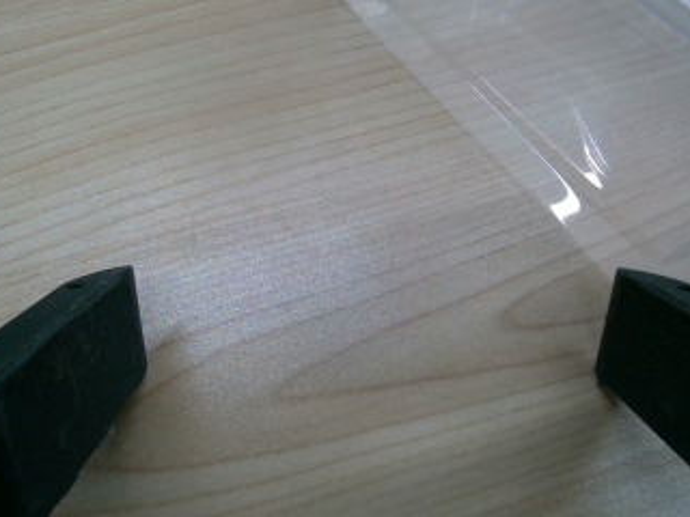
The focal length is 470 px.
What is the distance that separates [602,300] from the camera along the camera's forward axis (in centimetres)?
10.6

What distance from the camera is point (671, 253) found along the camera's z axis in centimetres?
11.2

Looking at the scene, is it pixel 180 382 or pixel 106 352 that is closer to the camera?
pixel 106 352

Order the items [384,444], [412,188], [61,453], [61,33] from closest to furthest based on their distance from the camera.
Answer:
[61,453] < [384,444] < [412,188] < [61,33]

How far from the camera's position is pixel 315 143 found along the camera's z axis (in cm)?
12.2

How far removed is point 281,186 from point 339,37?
0.056 m

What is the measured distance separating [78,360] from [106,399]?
10 millimetres

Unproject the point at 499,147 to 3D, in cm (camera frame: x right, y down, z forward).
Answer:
(4.0, -2.9, 12.4)

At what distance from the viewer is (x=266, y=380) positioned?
3.73 inches

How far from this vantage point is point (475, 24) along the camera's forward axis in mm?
145

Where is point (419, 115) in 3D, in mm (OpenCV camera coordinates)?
(20, -39, 128)

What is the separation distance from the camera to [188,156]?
0.390ft

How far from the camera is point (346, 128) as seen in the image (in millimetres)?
125

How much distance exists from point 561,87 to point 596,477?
0.101 m

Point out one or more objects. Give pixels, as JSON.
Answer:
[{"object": "clear flat rectangular plastic container", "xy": [622, 138]}]

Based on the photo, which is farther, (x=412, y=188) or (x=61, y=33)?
(x=61, y=33)

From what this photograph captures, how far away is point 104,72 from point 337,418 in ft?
0.380

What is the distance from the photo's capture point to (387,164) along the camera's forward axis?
0.120 meters
